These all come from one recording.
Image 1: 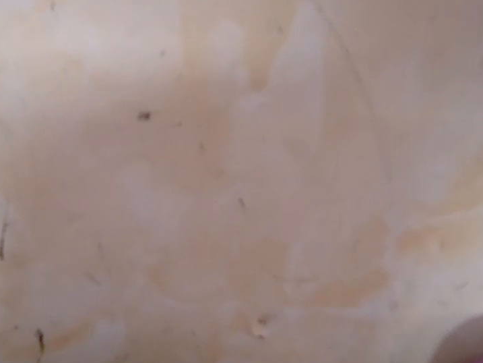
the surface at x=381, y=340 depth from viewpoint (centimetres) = 9.8
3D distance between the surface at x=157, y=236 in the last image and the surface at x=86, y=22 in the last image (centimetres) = 3.7
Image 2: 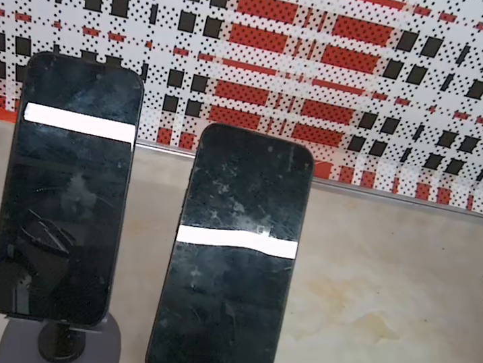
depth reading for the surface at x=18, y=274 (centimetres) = 24.9
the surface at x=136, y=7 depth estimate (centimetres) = 51.7
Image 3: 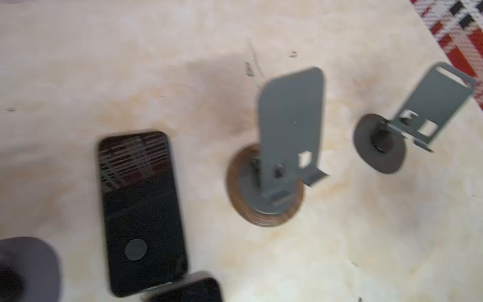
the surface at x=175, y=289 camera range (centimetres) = 24.1
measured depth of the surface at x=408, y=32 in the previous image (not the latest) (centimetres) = 56.5
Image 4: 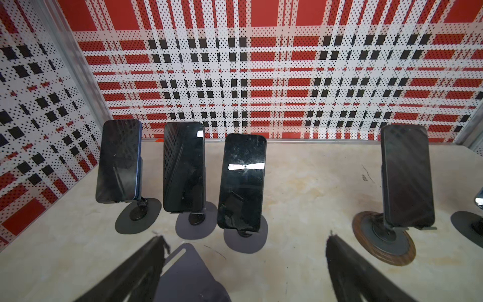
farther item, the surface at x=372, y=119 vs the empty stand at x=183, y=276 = surface at x=372, y=119
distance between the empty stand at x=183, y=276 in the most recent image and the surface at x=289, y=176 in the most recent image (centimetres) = 31.9
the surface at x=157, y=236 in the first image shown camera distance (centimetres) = 8.2
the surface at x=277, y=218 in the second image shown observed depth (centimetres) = 27.5
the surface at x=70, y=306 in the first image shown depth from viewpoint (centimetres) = 8.0
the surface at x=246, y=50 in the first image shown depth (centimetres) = 8.0
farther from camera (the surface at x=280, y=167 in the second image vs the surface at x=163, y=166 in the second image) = surface at x=163, y=166 in the second image
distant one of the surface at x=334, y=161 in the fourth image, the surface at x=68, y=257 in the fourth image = surface at x=334, y=161 in the fourth image
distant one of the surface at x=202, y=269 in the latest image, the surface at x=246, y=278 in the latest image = surface at x=246, y=278 in the latest image
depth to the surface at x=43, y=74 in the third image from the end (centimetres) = 25.8
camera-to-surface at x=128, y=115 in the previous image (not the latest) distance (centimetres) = 30.6
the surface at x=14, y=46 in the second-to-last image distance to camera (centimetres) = 30.8
